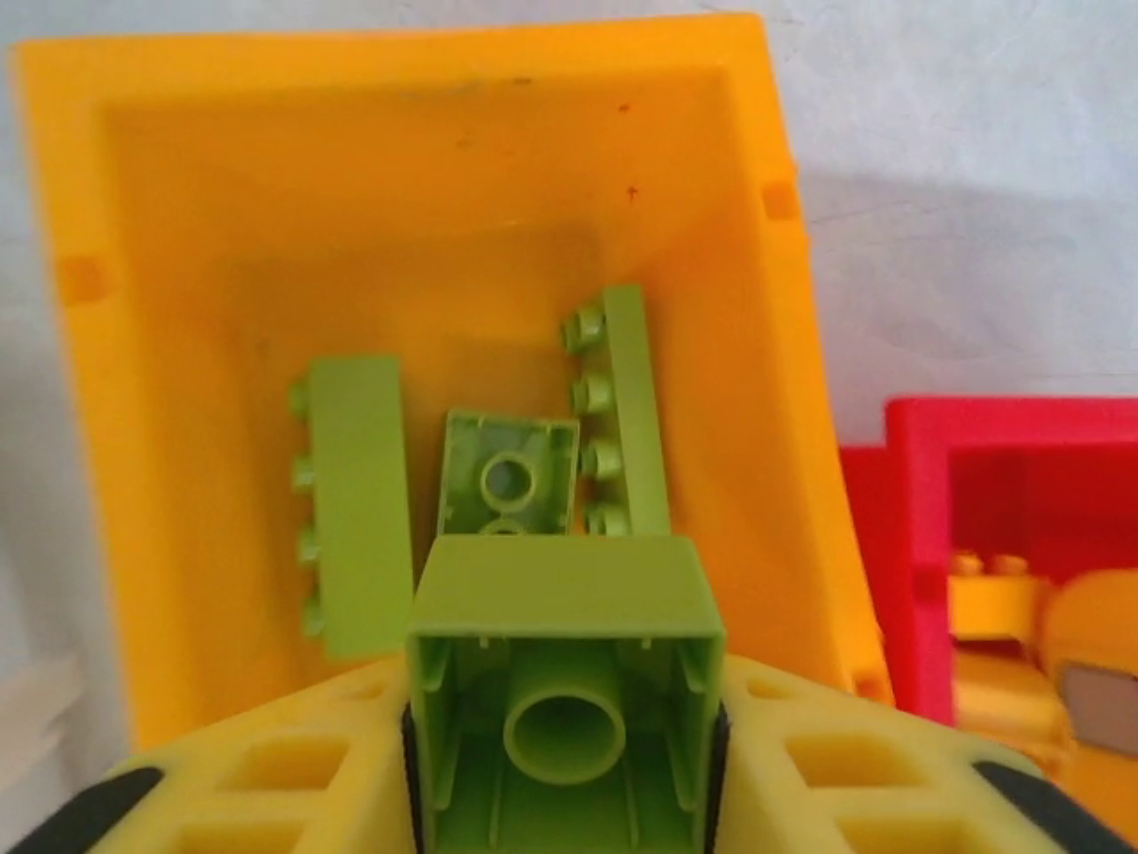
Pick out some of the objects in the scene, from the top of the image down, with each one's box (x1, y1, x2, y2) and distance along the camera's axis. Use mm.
1. orange plastic bin: [16, 16, 889, 745]; 135 mm
2. red plastic bin: [841, 399, 1138, 724]; 214 mm

